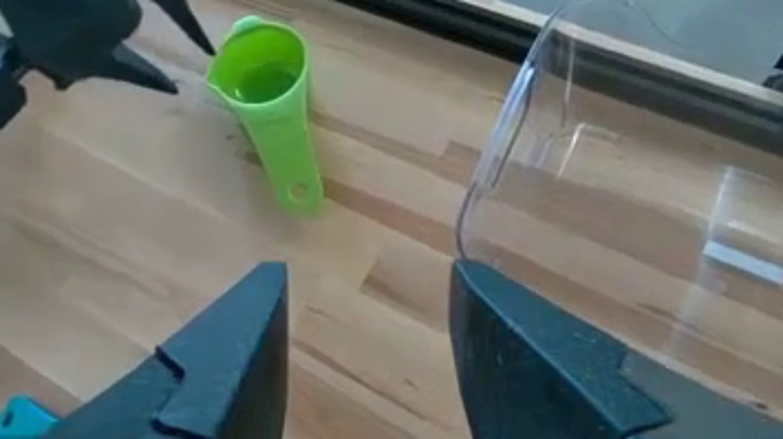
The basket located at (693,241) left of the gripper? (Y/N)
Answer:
N.
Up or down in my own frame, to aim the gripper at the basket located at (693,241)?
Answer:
Down.
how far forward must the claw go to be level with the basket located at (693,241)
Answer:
26.3 cm.
